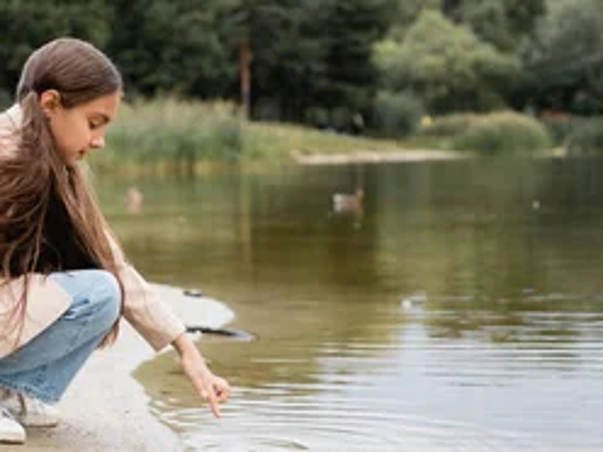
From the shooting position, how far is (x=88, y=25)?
5778cm

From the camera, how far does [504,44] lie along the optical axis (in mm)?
78121

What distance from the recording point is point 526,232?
16017mm

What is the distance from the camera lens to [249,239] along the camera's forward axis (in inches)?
587

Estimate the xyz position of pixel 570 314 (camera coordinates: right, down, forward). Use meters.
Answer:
(1.30, 0.43, 9.13)

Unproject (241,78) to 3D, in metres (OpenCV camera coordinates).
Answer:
(-2.15, -5.30, 67.22)

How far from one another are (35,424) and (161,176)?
83.9ft

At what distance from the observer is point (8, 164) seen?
4370 mm

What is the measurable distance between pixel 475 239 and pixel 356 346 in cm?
735

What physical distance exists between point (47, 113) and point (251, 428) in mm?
1502

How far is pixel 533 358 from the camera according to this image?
24.0 ft

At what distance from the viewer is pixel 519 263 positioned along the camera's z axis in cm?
1251

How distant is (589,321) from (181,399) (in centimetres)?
316

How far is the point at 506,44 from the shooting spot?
256ft

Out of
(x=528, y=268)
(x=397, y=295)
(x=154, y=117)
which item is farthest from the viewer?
(x=154, y=117)

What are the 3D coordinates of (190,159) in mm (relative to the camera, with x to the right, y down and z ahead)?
(-1952, -1181, 32913)

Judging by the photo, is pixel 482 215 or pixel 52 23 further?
pixel 52 23

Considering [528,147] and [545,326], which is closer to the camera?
[545,326]

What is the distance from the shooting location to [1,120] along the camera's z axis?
176 inches

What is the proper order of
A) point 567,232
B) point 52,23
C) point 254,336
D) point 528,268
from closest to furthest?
1. point 254,336
2. point 528,268
3. point 567,232
4. point 52,23

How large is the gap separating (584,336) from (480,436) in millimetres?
2687

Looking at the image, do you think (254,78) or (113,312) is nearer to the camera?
(113,312)

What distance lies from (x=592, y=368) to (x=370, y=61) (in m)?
61.3
